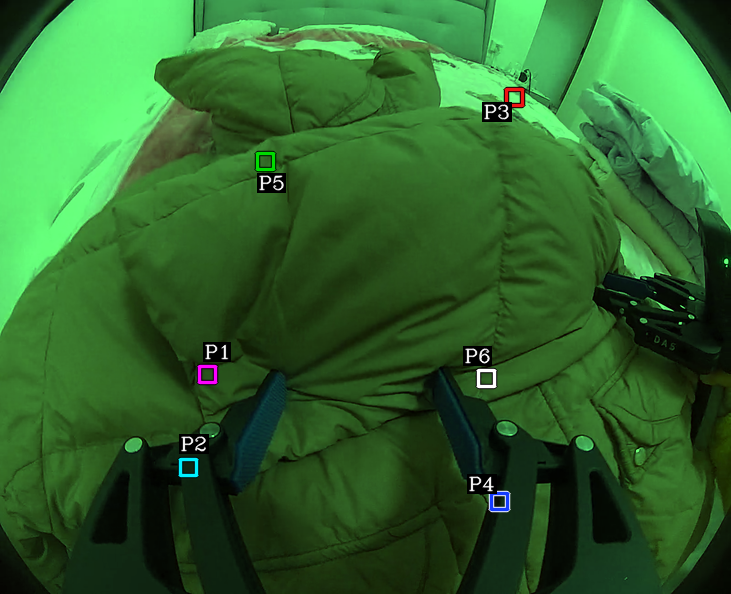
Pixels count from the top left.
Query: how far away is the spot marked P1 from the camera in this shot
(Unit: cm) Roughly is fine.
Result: 11 centimeters.
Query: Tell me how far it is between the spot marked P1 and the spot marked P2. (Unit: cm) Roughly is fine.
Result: 6 centimeters.
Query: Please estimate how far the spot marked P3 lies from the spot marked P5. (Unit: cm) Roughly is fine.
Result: 93 centimeters.
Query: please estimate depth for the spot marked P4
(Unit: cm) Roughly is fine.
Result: 5 centimeters.
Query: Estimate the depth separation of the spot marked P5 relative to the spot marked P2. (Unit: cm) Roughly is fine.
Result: 4 centimeters.
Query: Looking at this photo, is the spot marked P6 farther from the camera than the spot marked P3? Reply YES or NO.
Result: NO.
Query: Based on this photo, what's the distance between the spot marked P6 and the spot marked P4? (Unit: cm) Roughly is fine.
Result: 8 centimeters.
